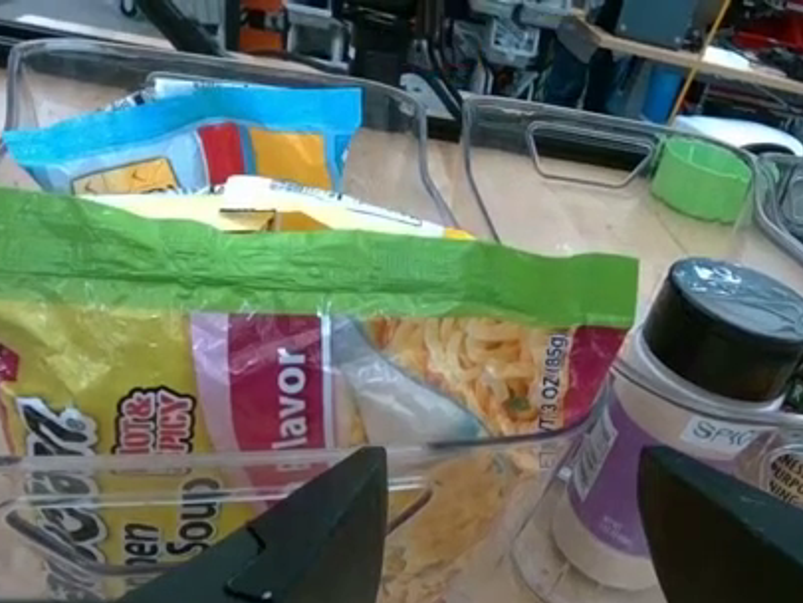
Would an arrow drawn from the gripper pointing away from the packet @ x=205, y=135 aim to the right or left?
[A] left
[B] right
[B] right
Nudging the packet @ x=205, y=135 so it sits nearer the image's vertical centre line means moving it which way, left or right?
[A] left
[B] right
[B] right
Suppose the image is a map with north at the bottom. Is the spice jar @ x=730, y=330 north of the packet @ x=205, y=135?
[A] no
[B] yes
[B] yes
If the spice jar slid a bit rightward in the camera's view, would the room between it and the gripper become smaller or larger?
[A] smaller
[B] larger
[B] larger
